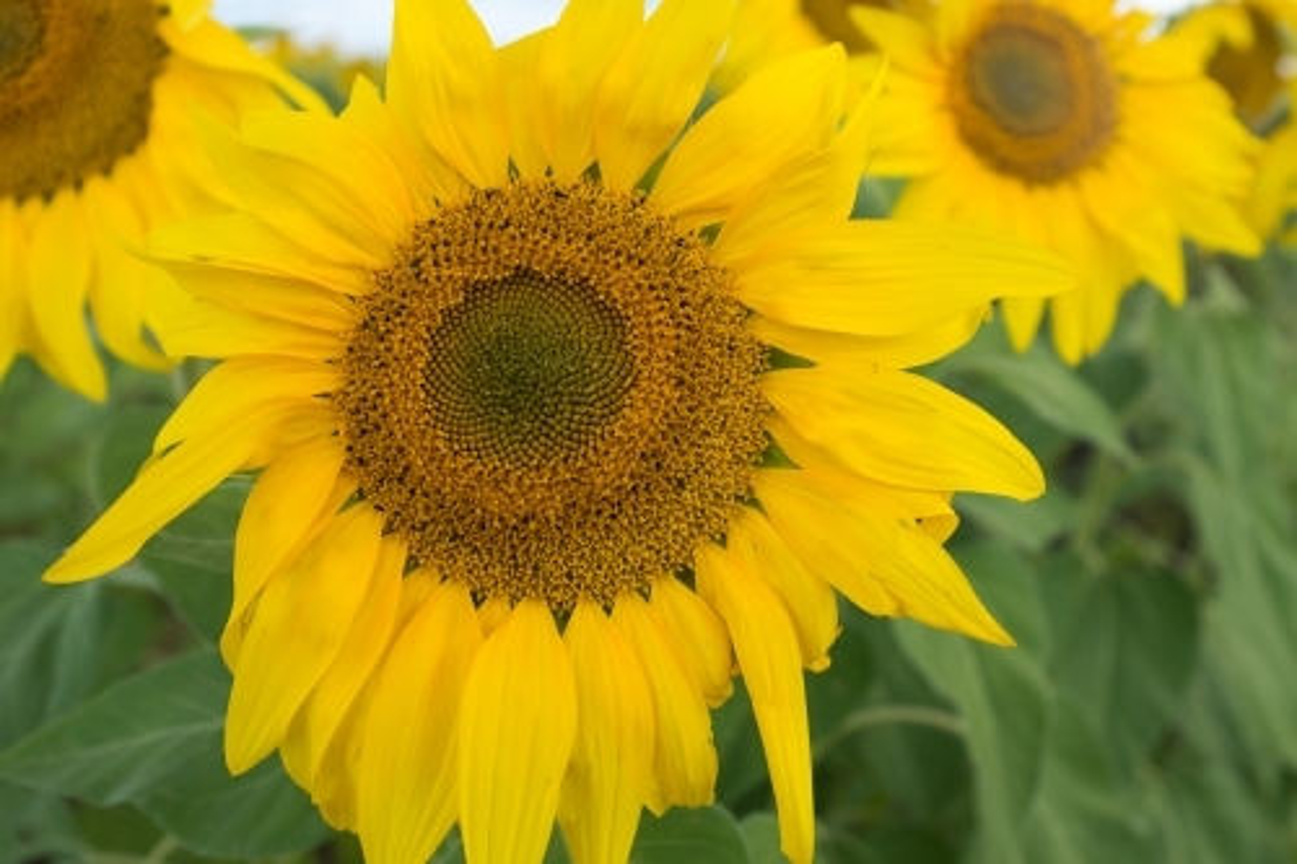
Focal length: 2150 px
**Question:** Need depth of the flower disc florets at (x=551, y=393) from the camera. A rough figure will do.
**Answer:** 52 centimeters.

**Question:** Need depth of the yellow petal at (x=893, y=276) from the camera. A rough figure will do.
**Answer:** 49 centimeters.

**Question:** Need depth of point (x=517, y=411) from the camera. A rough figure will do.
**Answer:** 52 centimeters.

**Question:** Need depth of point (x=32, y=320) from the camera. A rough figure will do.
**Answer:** 65 centimeters.

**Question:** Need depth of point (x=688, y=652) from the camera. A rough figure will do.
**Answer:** 51 centimeters.

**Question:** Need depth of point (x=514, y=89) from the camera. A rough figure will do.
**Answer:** 51 centimeters.

